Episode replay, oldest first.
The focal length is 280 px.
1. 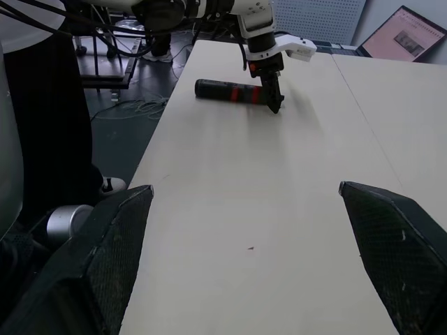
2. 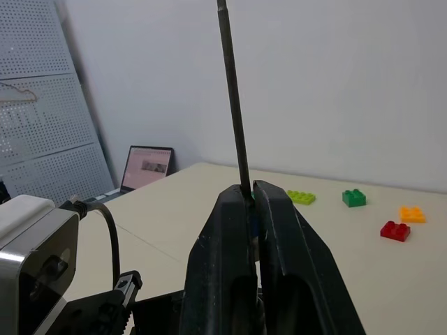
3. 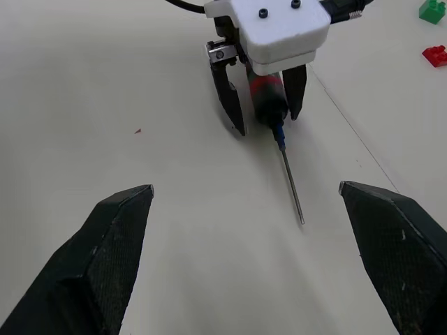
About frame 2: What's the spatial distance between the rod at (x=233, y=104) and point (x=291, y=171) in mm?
654 mm
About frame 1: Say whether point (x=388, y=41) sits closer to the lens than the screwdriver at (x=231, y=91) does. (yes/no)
No
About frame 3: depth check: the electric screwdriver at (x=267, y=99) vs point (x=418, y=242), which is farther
The electric screwdriver at (x=267, y=99)
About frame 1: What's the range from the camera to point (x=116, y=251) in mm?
69 mm
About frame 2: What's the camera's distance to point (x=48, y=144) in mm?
1344 mm
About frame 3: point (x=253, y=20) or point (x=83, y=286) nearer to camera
Point (x=83, y=286)
